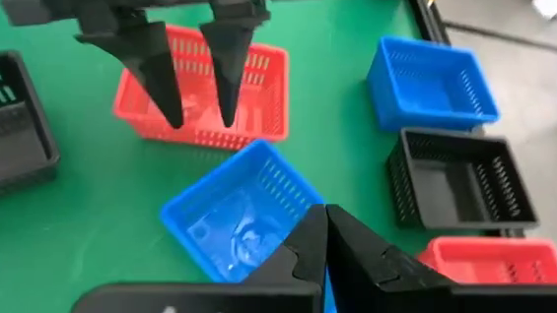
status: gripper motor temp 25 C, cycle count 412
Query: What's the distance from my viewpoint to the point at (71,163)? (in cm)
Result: 29.3cm
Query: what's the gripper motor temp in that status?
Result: The gripper motor temp is 25 C.
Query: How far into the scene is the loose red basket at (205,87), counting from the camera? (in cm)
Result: 36.4cm
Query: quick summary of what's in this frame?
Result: Several plastic baskets in red, blue and black sit on and around a green surface, with dark gripper parts in the foreground.
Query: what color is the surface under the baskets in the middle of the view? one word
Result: Green
